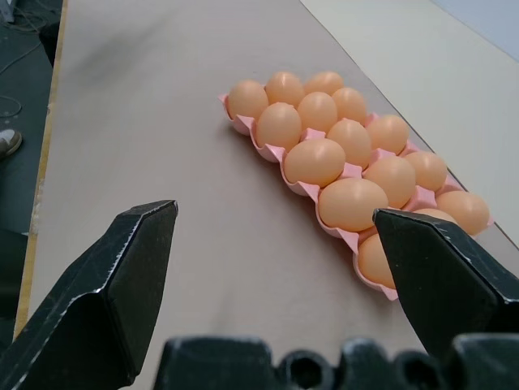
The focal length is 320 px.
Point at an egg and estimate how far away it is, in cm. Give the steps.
Location: (349, 201)
Edges: (318, 204), (388, 204)
Span in the image = 388 - 318 = 70 px
Physical span ≈ 5.2 cm
Distance from the camera = focal length · physical span / span in the image = 320 · 5.2 / 70 = 23.8 cm
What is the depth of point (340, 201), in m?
0.226
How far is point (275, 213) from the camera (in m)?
0.261
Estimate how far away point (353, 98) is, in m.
0.330
